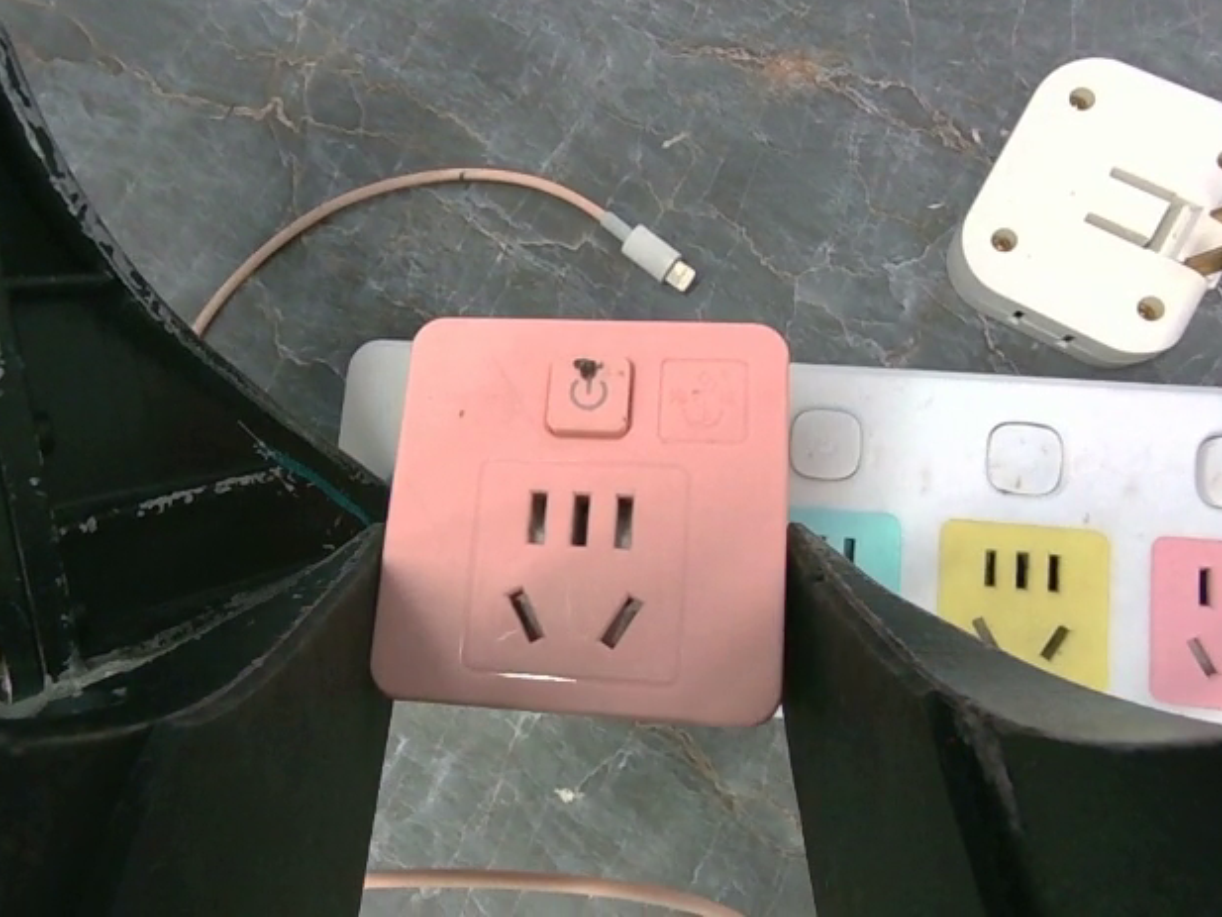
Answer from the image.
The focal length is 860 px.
Q1. Facing the camera, which way do I nudge the white adapter so it gets nearer the pink cube plug, my right or left?
A1. right

Q2. In a list sorted by decreasing x-coordinate, would an object exactly at the image centre come before or after the white adapter?
A2. after

Q3. If the white adapter and the pink cube plug swapped places, would the white adapter end up farther from the camera than it is now?
A3. no

Q4. Would a robot be mistaken if it reported that the pink cube plug appears right of the white power strip in the camera image?
A4. yes

Q5. If the camera may only move in a straight line, which of the white adapter or the pink cube plug is the longer trip to bump?
A5. the white adapter

Q6. Using top-left origin pixel coordinates, which of the pink cube plug or the white adapter has the minimum vertical coordinate?
A6. the white adapter

